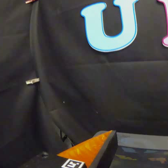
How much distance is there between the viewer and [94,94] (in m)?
0.813

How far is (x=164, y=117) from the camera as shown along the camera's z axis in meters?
0.604

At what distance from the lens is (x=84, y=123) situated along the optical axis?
979 mm

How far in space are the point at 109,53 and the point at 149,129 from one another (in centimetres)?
55.2

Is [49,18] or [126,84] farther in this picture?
[49,18]

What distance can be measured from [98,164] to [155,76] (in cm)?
58.2

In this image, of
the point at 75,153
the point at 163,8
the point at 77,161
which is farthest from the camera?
the point at 163,8

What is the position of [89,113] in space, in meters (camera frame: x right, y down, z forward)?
(0.027, 0.222, 0.902)

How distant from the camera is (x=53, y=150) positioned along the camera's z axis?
3.401 feet

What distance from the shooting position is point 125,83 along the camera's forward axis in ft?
2.176

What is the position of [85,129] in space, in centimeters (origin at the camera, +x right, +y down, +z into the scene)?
(-1.4, 39.2, 100.5)

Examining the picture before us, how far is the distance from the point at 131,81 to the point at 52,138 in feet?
2.825

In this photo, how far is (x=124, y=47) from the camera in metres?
0.599

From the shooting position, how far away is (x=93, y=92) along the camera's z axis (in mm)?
809

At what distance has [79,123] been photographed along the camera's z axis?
3.335 feet

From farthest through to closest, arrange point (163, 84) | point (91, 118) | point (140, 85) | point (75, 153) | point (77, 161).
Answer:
point (91, 118) > point (140, 85) > point (163, 84) > point (75, 153) > point (77, 161)

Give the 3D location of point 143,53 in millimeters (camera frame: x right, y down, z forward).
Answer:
(263, -161, 556)

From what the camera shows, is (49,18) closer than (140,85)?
No

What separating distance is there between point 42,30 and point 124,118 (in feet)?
2.973

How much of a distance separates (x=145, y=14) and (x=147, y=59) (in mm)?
250

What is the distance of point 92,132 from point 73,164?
961mm

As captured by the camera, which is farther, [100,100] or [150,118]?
[100,100]

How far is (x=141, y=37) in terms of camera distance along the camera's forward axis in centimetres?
53.6
